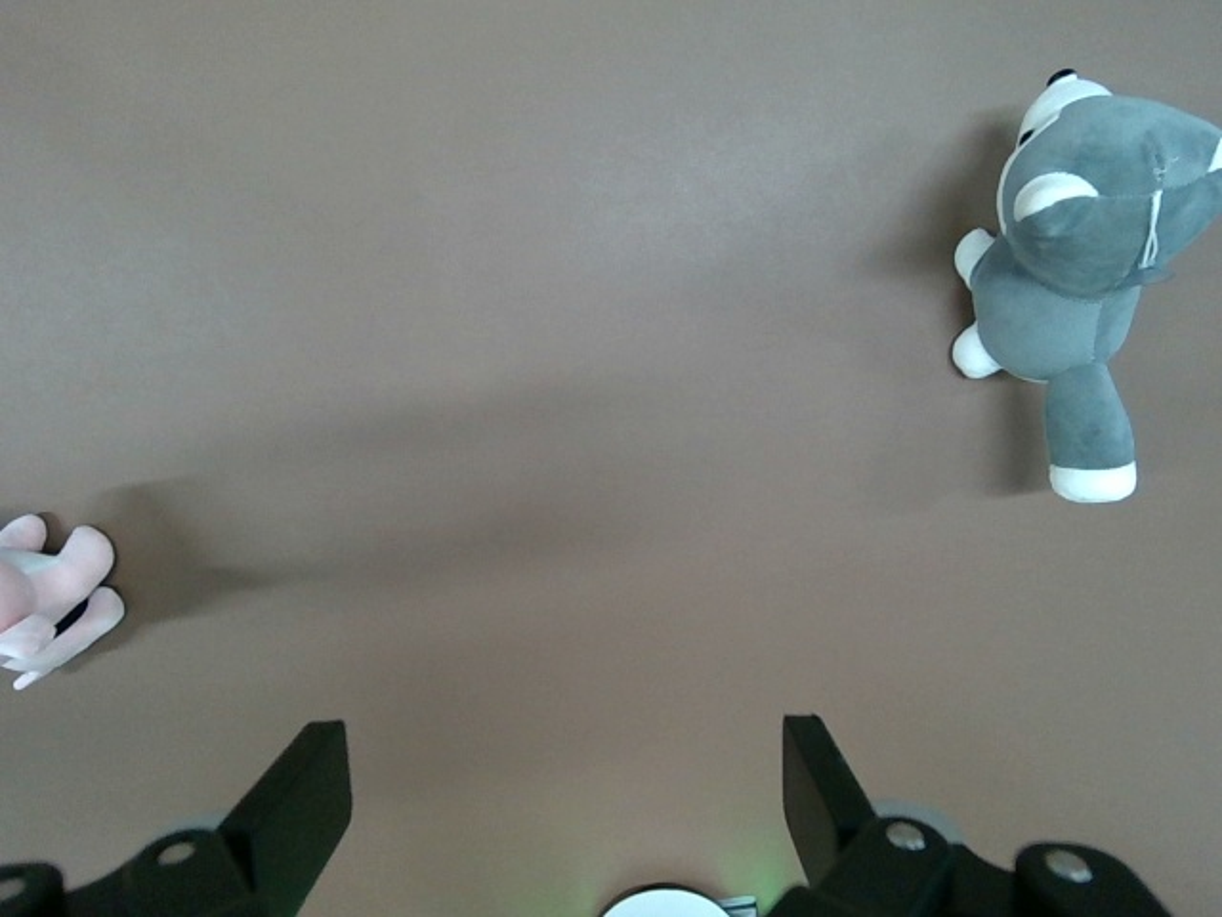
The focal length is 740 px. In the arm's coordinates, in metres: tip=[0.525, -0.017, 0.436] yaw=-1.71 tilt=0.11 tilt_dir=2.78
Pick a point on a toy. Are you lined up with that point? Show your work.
Toy: pixel (1110, 186)
Where the gripper would land: (609, 414)
Offset right in the picture ≈ 0.285 m
Offset up in the picture ≈ 0.149 m
Picture right, in the arm's axes = (cos(yaw), sin(yaw)) = (cos(-1.71), sin(-1.71)) = (-0.139, -0.990)
Picture up, in the arm's axes = (-sin(yaw), cos(yaw)) = (0.990, -0.139)
Move = offset right × picture right + offset up × picture up = 0.285 × (-0.139, -0.990) + 0.149 × (0.990, -0.139) = (0.108, -0.303) m
Target = tip + move = (0.525, -0.017) + (0.108, -0.303) = (0.633, -0.320) m
Distance to move = √(0.108² + (-0.303)²) = 0.322 m
Lined up (within 0.02 m)? 0.322 ≥ 0.02, so no
